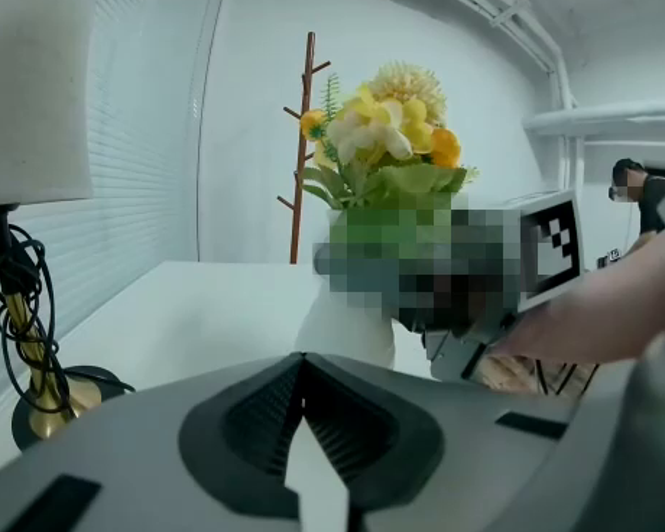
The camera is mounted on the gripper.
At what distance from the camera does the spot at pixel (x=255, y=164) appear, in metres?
Its depth is about 1.129 metres.
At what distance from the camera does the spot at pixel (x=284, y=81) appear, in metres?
Its depth is about 1.024 metres.
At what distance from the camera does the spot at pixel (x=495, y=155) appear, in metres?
Its depth is about 1.637 metres.
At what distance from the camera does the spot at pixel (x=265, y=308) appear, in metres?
Its depth is about 0.421 metres.
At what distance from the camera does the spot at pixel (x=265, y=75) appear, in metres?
Its depth is about 0.979 metres.
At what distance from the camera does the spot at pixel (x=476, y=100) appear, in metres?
Its depth is about 1.430 metres.
